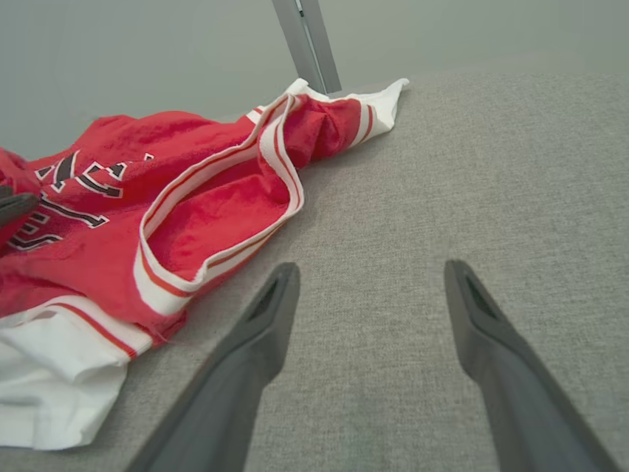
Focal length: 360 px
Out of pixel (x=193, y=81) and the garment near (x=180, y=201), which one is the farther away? Pixel (x=193, y=81).
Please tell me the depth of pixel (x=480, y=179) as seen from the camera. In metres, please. 0.202 m.
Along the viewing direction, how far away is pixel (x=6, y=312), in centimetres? 23.1 cm.
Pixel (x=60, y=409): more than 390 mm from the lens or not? No.
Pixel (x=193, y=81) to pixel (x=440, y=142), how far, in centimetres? 62.6 cm.
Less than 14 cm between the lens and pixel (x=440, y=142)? No.
